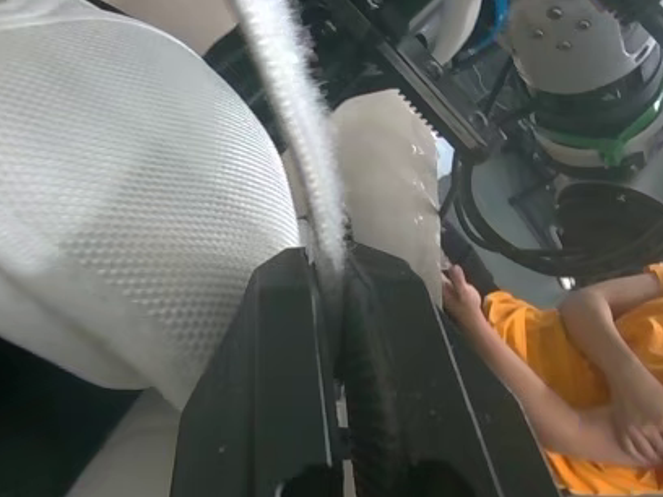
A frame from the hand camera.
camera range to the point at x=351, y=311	3.1 inches
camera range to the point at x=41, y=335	3.2 inches
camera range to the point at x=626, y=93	10.8 inches
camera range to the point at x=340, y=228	3.6 inches
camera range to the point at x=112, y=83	4.1 inches
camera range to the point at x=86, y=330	3.2 inches
